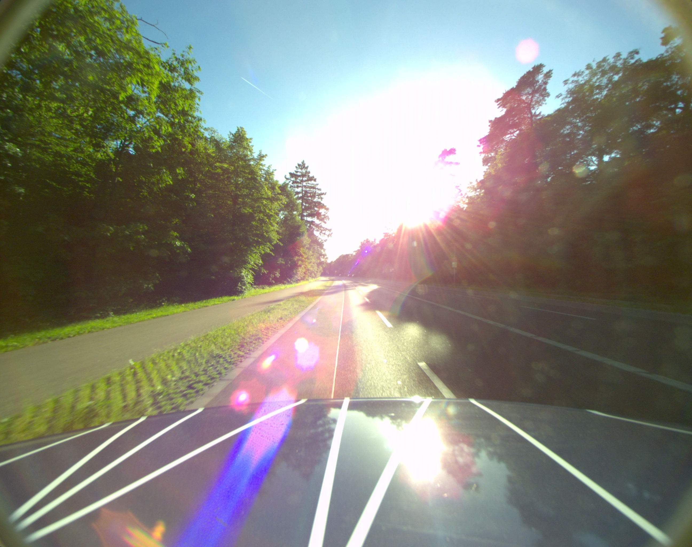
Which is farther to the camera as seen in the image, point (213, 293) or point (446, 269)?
point (446, 269)

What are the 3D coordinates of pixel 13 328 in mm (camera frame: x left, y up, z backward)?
(9460, -1492, -6883)

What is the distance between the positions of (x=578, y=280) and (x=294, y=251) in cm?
2728

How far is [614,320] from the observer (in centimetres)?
747

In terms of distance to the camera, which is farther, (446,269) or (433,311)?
(446,269)

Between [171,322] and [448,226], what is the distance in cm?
4395

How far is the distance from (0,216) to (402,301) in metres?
14.4

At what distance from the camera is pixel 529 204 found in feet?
60.8

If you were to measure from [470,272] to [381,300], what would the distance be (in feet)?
75.8

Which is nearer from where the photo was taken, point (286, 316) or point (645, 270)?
point (286, 316)

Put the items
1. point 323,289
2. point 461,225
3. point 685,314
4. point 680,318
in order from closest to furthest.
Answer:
1. point 680,318
2. point 685,314
3. point 323,289
4. point 461,225

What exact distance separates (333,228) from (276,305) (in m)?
48.8

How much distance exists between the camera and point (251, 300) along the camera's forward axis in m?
15.8

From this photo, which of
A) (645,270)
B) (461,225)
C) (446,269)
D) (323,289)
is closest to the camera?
(645,270)

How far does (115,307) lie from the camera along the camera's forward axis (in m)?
9.76

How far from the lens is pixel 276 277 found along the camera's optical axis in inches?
1236

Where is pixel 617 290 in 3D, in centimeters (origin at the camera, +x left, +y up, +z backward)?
(-1608, -84, -1448)

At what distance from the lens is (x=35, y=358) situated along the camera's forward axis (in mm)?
5062

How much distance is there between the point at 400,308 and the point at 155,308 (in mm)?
11944

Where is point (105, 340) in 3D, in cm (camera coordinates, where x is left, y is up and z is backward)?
(629, -168, -631)

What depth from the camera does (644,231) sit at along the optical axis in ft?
42.8

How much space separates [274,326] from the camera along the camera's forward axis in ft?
26.4

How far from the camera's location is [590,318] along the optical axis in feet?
25.2
